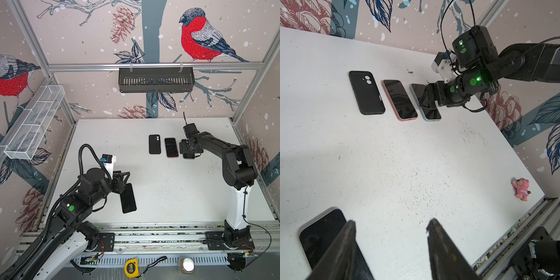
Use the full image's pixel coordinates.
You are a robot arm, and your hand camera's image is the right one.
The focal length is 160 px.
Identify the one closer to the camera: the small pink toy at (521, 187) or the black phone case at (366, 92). the black phone case
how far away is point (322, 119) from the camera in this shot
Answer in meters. 0.33 meters
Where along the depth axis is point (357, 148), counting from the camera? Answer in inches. 14 inches
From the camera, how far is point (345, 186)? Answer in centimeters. 29 centimeters
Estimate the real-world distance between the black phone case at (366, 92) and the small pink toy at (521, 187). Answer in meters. 0.56 meters
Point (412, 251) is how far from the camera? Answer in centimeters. 31 centimeters
